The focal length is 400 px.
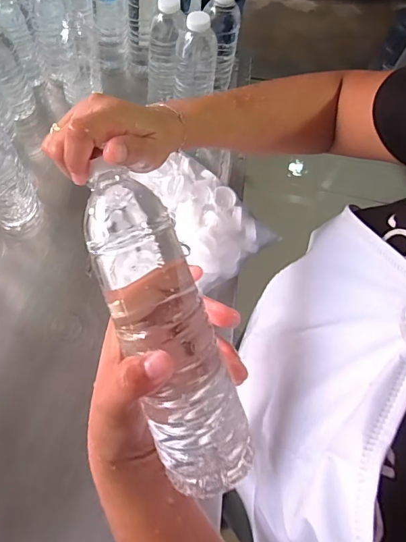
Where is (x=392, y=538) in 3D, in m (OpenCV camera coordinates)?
(0.077, 0.105, 0.251)

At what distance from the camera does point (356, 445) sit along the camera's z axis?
0.786ft

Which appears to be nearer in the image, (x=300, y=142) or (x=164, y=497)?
(x=164, y=497)

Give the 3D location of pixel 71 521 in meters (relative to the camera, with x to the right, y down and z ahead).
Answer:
(-0.138, 0.220, 0.475)

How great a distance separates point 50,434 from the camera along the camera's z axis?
1.628 ft

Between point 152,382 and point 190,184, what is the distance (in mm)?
317

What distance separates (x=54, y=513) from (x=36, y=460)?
0.154 feet

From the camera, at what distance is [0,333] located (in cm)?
50.4

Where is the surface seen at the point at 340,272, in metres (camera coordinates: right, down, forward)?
(0.092, -0.009, 0.320)

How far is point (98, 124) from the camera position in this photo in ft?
0.764

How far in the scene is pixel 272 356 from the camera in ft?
1.257

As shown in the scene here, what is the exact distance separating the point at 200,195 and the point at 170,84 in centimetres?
22.8

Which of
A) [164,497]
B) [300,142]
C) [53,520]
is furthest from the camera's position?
[53,520]

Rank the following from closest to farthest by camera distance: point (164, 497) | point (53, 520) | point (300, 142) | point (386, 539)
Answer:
point (386, 539)
point (164, 497)
point (300, 142)
point (53, 520)

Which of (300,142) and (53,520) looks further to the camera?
(53,520)

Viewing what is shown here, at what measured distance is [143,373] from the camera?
10.12 inches

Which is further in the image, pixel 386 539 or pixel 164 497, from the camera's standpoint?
pixel 164 497

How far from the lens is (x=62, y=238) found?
558 mm

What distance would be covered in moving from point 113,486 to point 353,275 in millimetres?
207

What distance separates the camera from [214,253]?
509mm

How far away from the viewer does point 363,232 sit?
0.999 feet

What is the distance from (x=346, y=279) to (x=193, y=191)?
10.13 inches

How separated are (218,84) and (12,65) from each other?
343 millimetres
